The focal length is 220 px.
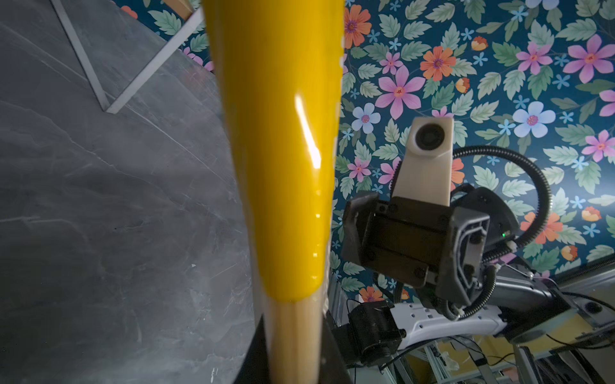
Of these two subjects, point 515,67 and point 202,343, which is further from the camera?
point 515,67

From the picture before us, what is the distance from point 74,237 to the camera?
0.184 m

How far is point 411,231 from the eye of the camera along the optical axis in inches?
7.48

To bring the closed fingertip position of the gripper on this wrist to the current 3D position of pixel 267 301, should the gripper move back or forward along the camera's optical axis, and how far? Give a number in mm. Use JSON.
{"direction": "back", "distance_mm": 43}

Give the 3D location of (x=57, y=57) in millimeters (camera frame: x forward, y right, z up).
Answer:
(251, -278, 151)

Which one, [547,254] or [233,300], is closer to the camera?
[233,300]

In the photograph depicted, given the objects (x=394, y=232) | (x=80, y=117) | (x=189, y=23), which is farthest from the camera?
(x=80, y=117)

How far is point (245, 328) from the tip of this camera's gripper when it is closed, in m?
0.247

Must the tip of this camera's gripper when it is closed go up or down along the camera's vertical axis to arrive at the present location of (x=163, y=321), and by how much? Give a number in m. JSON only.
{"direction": "down", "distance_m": 0.066}

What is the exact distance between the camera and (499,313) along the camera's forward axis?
37.1cm

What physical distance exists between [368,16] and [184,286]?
0.813 metres

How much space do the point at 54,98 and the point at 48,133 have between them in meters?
0.050

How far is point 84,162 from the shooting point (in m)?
0.221

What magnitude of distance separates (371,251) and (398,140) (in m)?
0.565

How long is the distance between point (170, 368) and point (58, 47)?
36.4 centimetres

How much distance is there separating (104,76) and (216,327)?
0.352 m

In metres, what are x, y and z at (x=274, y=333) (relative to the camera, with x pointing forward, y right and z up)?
(0.053, -0.005, -0.032)

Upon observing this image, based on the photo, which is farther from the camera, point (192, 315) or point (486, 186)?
point (486, 186)

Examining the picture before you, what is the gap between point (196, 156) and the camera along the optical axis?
1.282 feet

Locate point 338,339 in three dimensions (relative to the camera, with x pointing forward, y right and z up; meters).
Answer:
(0.071, 0.014, -0.045)

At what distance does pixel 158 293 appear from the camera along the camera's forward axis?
0.724 feet

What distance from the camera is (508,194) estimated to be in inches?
23.35

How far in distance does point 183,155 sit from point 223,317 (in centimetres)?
24.7

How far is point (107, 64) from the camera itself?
0.314 m

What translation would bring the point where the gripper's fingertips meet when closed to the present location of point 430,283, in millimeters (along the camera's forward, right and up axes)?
(78, 110, -16)

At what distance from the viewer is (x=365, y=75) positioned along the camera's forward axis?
0.672 m

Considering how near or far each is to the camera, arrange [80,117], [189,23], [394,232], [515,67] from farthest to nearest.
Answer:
1. [515,67]
2. [80,117]
3. [189,23]
4. [394,232]
